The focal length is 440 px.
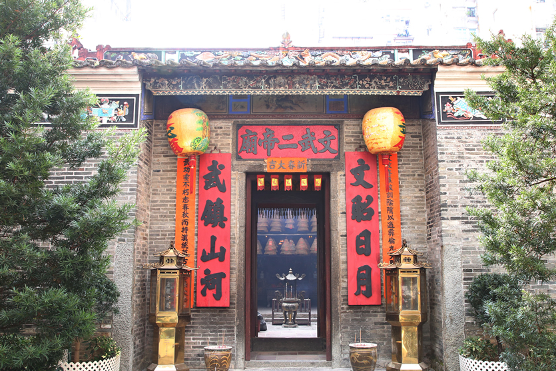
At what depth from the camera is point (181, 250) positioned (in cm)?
653

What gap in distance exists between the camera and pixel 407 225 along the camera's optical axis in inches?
259

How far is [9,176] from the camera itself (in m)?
3.16

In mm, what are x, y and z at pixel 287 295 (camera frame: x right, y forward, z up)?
(326, 14100, -3526)

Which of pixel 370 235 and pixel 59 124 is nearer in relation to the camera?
pixel 59 124

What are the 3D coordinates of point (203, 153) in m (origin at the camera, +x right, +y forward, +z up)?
(-1.14, 6.78, 0.49)

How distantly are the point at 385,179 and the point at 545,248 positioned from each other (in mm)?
3529

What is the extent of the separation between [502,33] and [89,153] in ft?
13.7

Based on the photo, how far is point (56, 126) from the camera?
11.8 ft

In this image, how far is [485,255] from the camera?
346 centimetres

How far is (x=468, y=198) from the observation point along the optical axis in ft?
19.8

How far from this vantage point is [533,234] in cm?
319

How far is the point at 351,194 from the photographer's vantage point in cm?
664

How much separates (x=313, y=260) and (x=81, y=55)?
1055 centimetres

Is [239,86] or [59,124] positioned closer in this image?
[59,124]

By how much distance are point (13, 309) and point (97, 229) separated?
29.5 inches

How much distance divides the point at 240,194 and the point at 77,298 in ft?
12.2

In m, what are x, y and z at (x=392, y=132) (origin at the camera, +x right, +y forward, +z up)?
(1.64, 6.28, 0.75)

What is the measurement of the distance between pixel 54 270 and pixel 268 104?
443cm

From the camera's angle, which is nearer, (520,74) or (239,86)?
(520,74)

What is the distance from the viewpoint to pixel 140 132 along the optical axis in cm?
386
